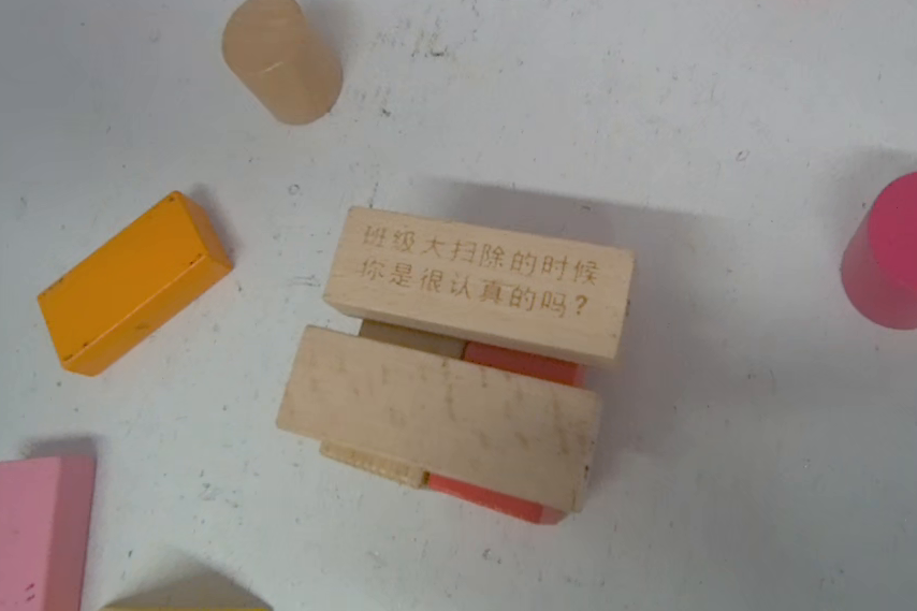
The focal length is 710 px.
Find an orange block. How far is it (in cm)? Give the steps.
Position in the image: (134, 281)
Endpoints: (53, 346), (210, 224)
Size in pixels = sqrt((210 - 53)^2 + (346 - 224)^2) = 199 px
Physical size: about 6.1 cm
Depth = focal length * physical size / size in pixels = 710 * 6.1 / 199 = 21.8 cm
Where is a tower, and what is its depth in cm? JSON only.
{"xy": [462, 357], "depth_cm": 18.1}
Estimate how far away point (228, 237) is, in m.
0.241
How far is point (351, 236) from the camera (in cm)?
18.3
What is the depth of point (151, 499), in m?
0.219
